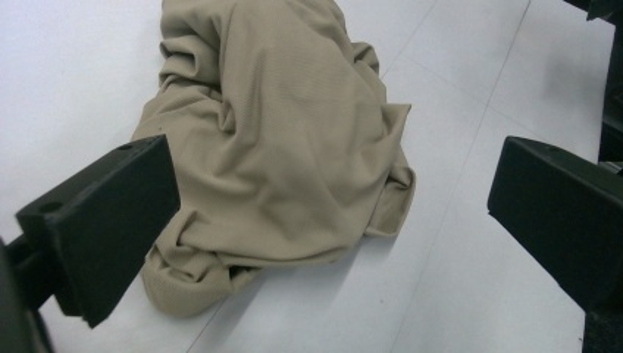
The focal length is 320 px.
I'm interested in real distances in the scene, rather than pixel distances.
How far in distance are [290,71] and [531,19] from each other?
360 millimetres

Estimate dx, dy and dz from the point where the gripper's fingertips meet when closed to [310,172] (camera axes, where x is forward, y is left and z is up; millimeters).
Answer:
(45, 5, -3)

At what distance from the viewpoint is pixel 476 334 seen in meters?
0.190

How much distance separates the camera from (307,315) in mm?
176

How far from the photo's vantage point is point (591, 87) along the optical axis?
0.332 meters

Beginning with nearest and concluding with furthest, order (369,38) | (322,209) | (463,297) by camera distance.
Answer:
(322,209)
(463,297)
(369,38)

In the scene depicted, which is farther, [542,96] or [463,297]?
[542,96]

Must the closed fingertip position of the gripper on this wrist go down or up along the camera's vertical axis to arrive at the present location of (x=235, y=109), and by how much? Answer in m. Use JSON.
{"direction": "up", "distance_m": 0.028}

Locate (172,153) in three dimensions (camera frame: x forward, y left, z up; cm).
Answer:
(16.3, 7.1, 1.2)

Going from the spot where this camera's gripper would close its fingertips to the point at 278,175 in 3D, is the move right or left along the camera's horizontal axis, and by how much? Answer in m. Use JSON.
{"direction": "left", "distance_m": 0.021}

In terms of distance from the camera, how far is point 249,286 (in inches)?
6.94

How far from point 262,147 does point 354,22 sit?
0.204m

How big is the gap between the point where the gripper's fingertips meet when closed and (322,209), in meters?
0.053

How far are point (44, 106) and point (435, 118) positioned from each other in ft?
0.921

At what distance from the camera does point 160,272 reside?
0.470 feet

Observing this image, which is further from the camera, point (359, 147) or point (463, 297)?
point (463, 297)

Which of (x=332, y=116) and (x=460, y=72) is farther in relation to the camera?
(x=460, y=72)

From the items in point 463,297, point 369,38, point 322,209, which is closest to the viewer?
point 322,209

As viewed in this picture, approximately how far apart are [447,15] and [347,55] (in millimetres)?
202

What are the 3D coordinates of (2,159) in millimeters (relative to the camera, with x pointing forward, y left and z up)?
(181, 177, 10)

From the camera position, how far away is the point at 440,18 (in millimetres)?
334

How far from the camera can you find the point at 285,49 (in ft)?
0.536

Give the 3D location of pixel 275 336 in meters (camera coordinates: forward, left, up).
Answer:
(0.168, 0.019, -0.084)

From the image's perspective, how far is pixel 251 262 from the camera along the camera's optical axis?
153mm

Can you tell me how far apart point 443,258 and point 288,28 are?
17.0 centimetres

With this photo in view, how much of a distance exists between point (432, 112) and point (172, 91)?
201mm

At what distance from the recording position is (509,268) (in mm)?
216
